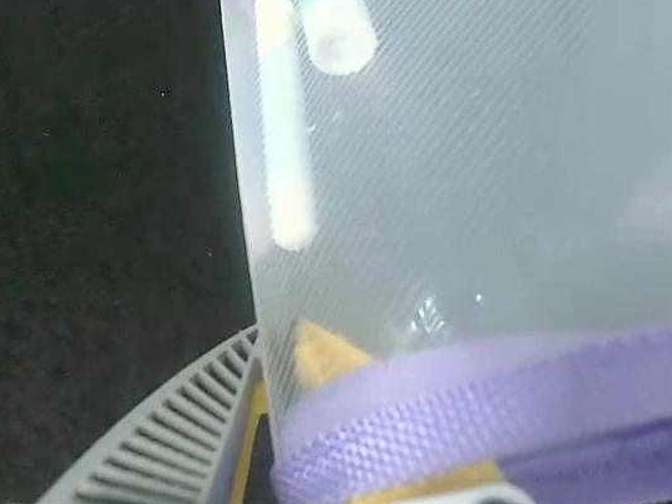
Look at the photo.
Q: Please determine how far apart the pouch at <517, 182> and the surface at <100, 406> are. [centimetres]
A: I'd say 20.5 centimetres.
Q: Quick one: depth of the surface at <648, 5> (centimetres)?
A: Close to 17.8 centimetres.
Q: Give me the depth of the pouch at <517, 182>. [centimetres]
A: Close to 18.0 centimetres.
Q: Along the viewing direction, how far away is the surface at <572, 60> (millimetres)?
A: Approximately 179 millimetres.
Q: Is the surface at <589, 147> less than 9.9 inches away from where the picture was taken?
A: yes
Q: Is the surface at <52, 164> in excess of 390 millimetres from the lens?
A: no
